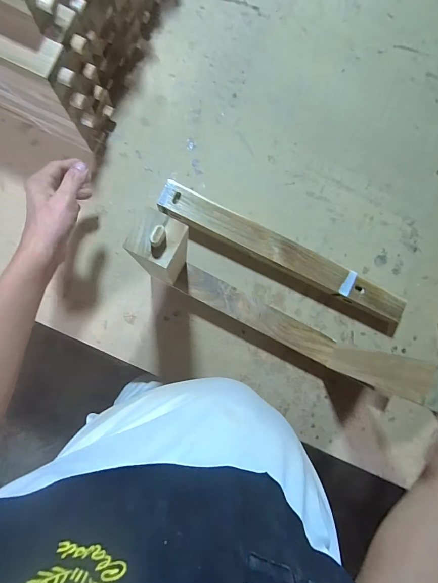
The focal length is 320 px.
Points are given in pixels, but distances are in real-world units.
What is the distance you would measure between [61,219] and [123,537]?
32.8 centimetres

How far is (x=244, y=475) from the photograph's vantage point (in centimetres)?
27.2

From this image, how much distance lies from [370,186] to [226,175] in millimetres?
279

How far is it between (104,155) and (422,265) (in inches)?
24.10

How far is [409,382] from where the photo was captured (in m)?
0.347

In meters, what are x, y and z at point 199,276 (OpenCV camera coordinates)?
(-0.031, -0.025, 0.511)

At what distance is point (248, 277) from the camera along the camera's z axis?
1.888 feet

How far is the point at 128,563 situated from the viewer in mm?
175

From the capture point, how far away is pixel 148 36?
1.865 ft

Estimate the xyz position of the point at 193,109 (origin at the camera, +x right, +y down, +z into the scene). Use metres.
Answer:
(-0.045, -0.327, 0.572)

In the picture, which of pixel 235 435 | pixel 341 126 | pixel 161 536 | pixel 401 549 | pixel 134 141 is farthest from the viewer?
pixel 341 126

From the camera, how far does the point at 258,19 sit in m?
0.597

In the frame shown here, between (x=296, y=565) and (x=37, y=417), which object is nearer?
(x=296, y=565)

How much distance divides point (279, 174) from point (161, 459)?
50.7 centimetres

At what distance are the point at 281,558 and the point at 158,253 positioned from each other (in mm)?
250

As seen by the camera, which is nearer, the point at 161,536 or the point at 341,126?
the point at 161,536

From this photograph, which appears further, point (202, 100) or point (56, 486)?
point (202, 100)

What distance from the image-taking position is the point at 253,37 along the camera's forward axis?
1.950 ft

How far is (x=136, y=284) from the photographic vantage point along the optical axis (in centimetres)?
54.6

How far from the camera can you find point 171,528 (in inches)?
7.91

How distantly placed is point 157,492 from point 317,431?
423 millimetres

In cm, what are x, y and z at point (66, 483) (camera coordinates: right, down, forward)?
(-9.9, 12.5, 20.8)

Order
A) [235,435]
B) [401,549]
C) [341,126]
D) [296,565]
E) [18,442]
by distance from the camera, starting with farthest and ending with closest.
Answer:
1. [18,442]
2. [341,126]
3. [401,549]
4. [235,435]
5. [296,565]
